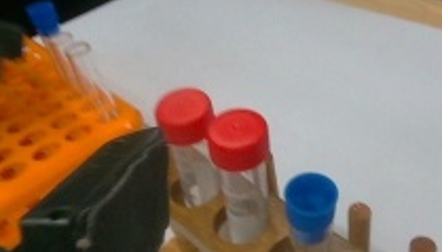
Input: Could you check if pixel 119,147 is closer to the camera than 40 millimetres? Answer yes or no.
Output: No
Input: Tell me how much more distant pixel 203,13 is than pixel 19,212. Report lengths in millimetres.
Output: 245
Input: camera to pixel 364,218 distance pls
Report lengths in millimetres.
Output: 183
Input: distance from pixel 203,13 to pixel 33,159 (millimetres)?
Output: 297
